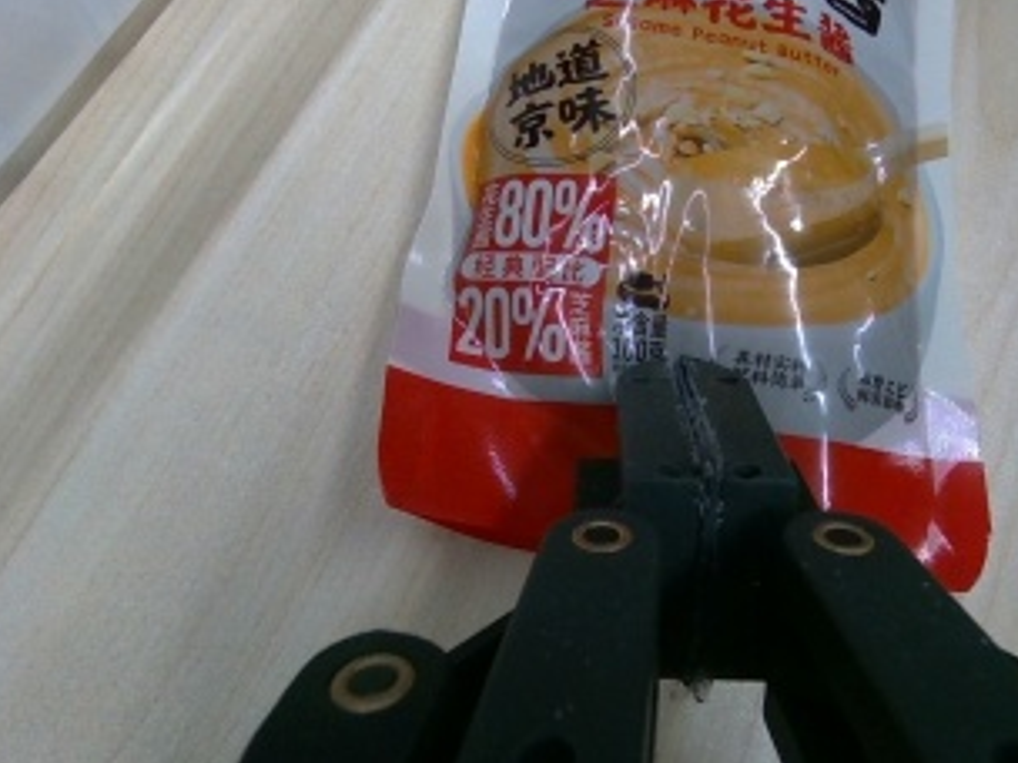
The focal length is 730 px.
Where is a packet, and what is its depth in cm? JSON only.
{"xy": [688, 205], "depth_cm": 10.6}
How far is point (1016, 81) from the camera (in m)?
0.147
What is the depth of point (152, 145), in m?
0.118
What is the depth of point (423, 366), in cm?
10.4
